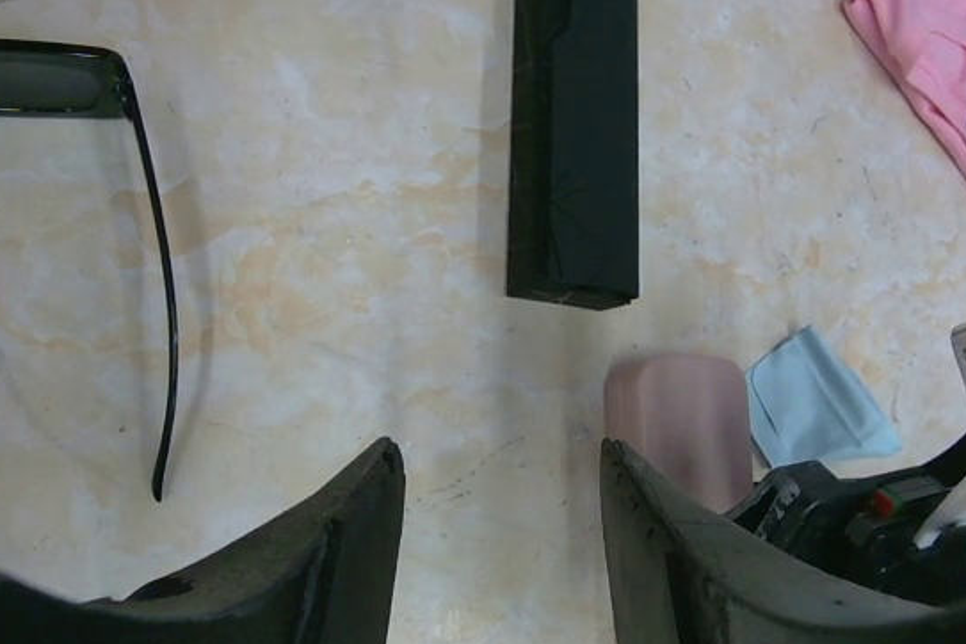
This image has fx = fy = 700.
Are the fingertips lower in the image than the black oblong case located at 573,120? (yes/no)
Yes.
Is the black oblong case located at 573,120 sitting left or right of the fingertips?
For alignment with the black oblong case located at 573,120, the direction of travel is right.
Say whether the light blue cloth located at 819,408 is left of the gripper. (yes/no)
no
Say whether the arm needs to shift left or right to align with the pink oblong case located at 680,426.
Relative to the gripper, the pink oblong case located at 680,426 is on the right.
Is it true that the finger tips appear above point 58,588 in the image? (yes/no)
Yes.
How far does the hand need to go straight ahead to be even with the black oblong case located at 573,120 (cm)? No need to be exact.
The remaining forward travel before the fingers are even with the black oblong case located at 573,120 is 20 centimetres.
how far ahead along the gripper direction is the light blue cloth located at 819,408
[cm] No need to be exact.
In the pointing direction, the distance still to close between the jaws and the light blue cloth located at 819,408 is 16 centimetres.
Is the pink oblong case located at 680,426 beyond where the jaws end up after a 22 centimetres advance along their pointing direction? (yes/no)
no
